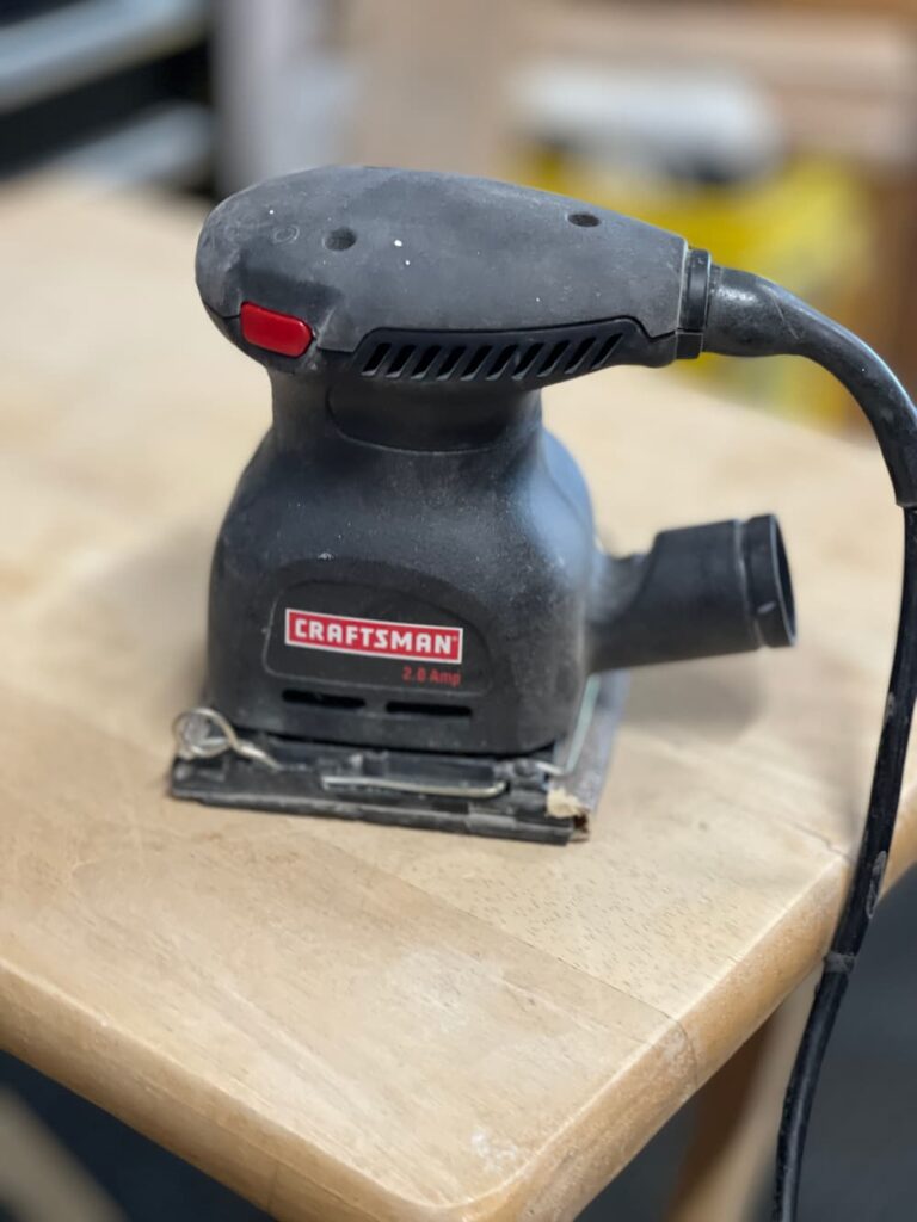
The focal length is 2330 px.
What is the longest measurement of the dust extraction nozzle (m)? 0.05 meters
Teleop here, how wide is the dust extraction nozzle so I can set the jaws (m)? 0.03 meters
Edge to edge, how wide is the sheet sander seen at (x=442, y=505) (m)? 0.12 meters
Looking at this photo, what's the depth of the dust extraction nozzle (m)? 0.54 meters
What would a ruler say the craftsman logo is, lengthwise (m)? 0.04 meters
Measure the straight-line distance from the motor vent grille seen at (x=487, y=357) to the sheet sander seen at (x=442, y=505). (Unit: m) 0.04 meters
